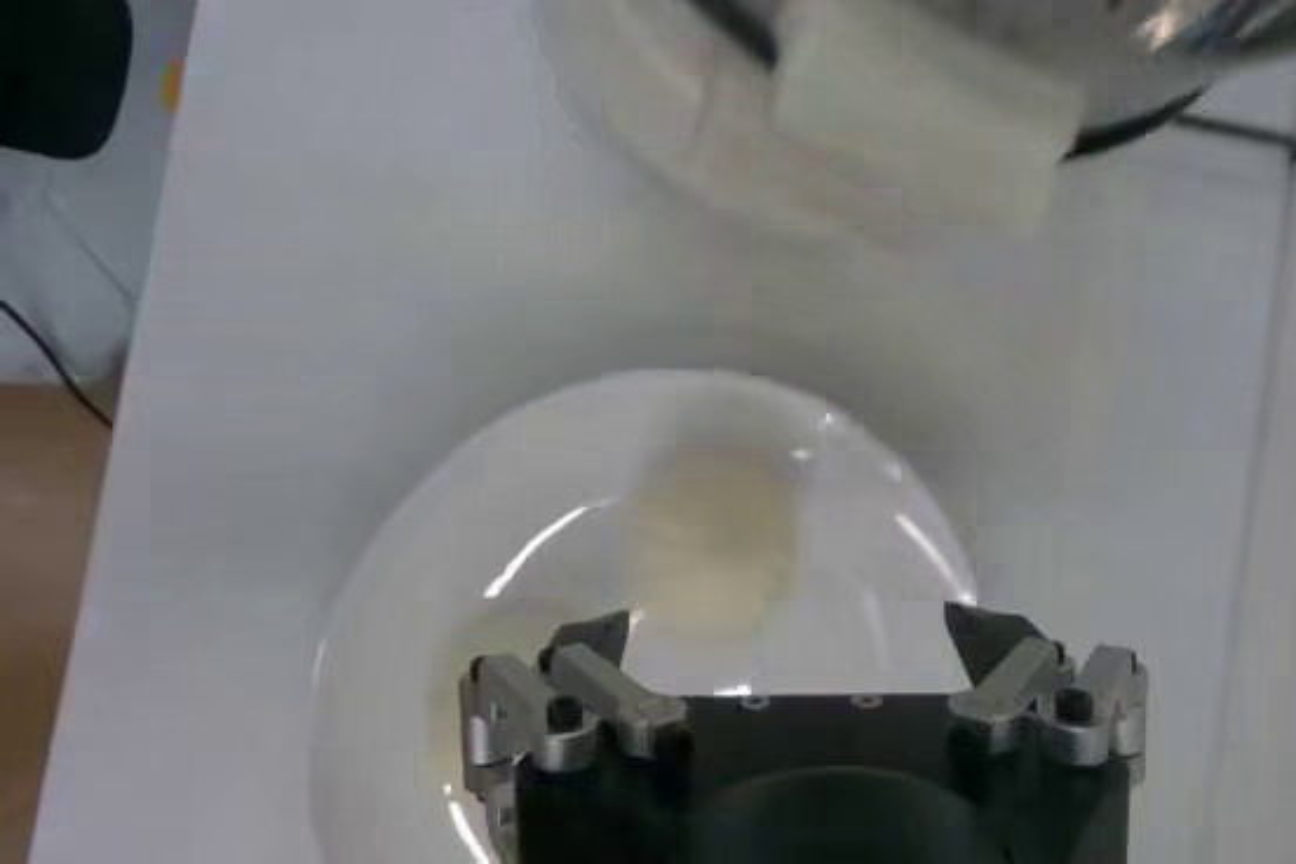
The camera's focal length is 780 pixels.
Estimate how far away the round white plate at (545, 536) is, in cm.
34.7
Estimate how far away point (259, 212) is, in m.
0.323
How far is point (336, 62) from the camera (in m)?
0.332
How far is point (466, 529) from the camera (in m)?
0.334
